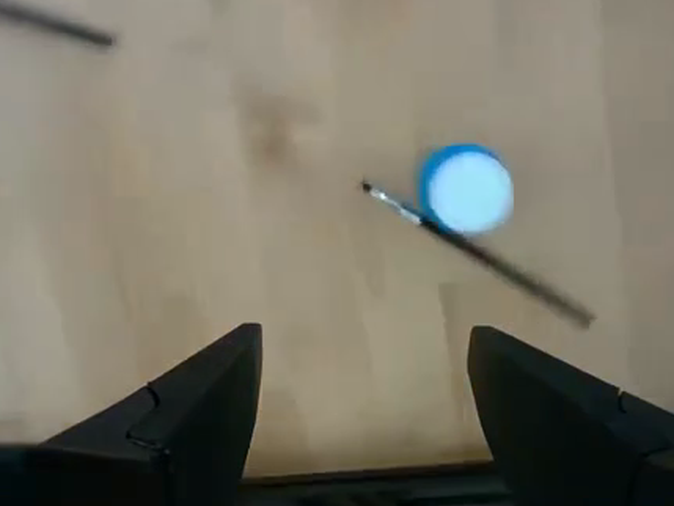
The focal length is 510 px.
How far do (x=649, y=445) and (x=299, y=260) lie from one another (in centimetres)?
23.6

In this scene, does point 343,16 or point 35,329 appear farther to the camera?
point 35,329

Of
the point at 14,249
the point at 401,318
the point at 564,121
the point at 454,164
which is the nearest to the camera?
the point at 454,164

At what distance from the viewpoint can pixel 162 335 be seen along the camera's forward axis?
12.10 inches

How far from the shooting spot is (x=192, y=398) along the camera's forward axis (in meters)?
0.07

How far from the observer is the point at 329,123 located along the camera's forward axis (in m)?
0.27

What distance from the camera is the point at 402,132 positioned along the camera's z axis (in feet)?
0.88

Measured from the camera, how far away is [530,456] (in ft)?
0.27

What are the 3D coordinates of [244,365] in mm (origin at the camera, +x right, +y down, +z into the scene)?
(-16, 20, 88)

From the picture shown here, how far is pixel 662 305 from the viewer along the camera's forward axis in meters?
0.27

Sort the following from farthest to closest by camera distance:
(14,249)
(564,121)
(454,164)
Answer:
(14,249) → (564,121) → (454,164)

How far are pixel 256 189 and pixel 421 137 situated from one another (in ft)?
0.31

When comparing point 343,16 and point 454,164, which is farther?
point 343,16

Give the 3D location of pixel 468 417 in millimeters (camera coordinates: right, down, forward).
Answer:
(75, 94, 293)

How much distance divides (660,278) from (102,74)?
32.1cm

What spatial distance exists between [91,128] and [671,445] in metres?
0.31

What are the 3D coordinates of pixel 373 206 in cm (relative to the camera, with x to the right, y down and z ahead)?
(1.9, -2.5, 27.8)

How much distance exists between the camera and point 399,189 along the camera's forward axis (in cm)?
27.5

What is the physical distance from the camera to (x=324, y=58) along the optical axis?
26.7 centimetres

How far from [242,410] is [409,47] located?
0.22 meters

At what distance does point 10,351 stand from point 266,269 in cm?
18.5

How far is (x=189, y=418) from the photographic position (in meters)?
0.06

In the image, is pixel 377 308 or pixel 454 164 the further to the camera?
pixel 377 308
